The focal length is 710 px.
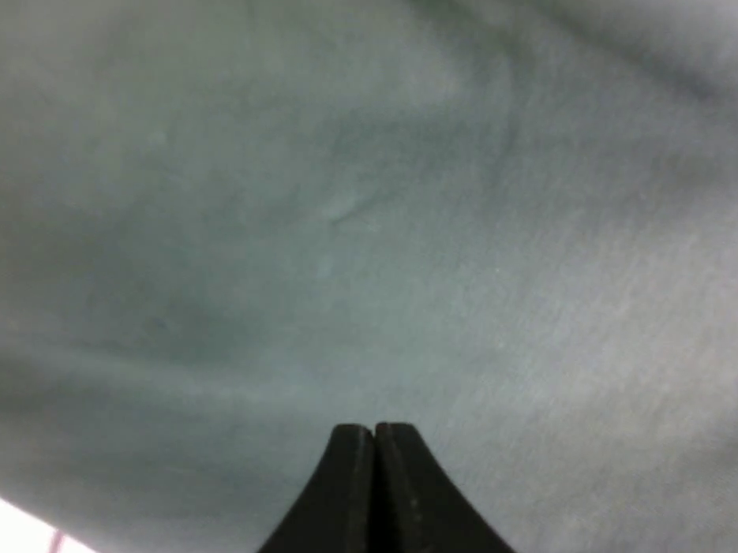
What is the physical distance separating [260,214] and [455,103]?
5.3cm

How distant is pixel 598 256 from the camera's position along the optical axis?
170 millimetres

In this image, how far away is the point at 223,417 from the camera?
0.180 metres

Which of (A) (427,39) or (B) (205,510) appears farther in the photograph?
(B) (205,510)

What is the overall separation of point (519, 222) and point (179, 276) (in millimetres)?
84

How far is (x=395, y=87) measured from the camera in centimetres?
16.3

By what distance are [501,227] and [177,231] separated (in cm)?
7.9

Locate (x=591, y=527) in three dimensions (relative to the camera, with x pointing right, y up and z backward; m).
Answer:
(0.054, -0.061, -0.174)

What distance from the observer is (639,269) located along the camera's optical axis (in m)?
0.169

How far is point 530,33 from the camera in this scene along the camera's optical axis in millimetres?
158

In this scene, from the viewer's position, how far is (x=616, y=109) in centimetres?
16.5

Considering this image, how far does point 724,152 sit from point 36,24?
0.545 feet

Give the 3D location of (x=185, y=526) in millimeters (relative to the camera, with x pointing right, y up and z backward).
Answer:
(-48, -65, -185)

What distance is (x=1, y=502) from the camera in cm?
19.6

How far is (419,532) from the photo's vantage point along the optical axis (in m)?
0.081

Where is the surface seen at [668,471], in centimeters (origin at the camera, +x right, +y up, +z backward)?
(7.1, -4.6, -17.0)

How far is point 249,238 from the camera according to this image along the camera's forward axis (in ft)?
0.573

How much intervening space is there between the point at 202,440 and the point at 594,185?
0.115 metres

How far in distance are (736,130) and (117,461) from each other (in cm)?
17.1
